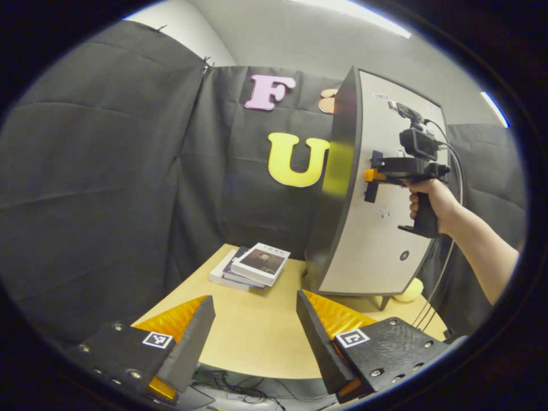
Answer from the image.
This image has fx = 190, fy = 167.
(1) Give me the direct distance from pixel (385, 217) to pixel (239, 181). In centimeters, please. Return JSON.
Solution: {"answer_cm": 82.9}
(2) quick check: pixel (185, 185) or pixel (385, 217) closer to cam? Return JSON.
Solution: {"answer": "pixel (385, 217)"}
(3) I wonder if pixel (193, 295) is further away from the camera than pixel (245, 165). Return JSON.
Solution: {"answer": false}
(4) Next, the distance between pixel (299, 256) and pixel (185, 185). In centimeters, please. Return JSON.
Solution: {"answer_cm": 89.1}
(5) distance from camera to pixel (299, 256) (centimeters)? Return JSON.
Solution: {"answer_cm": 110.3}
